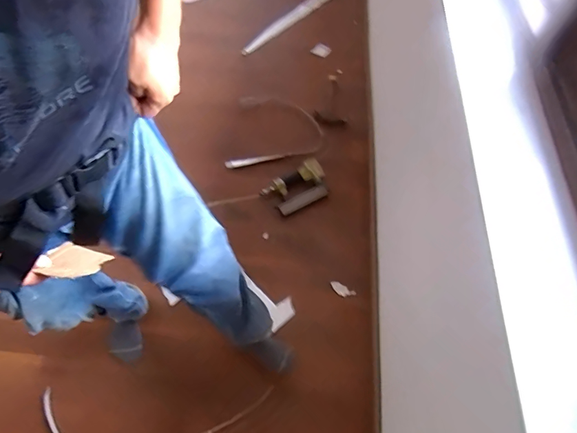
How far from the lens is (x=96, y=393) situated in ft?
4.422

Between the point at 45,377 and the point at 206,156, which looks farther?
the point at 206,156

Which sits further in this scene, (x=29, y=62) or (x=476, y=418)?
(x=476, y=418)

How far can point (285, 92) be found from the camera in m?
2.131

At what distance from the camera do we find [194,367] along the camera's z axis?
138.7cm

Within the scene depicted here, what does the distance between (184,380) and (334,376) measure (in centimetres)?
50.1

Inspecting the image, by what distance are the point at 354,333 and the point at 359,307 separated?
87mm

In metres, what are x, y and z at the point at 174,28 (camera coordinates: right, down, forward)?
(-0.150, -0.247, 0.544)

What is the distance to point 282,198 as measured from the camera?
5.476 ft

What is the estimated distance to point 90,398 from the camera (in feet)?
4.385

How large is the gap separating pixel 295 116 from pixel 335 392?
1.220m

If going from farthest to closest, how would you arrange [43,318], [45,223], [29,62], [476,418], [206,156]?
1. [206,156]
2. [476,418]
3. [43,318]
4. [45,223]
5. [29,62]

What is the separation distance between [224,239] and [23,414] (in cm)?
99.6

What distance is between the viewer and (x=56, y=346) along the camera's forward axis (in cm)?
143.5

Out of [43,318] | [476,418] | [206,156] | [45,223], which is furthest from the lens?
[206,156]

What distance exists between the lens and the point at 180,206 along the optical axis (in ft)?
2.458

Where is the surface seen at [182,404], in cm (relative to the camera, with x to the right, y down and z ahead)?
(-34.3, 60.5, 133.5)

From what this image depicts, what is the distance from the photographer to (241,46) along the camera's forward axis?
224.7 cm

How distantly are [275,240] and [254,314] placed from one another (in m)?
0.473

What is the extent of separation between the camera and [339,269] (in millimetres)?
1495

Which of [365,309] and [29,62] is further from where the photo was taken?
[365,309]

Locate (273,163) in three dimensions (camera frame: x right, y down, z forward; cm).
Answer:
(-6.8, -23.0, 180.6)

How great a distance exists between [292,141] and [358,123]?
32.8 centimetres
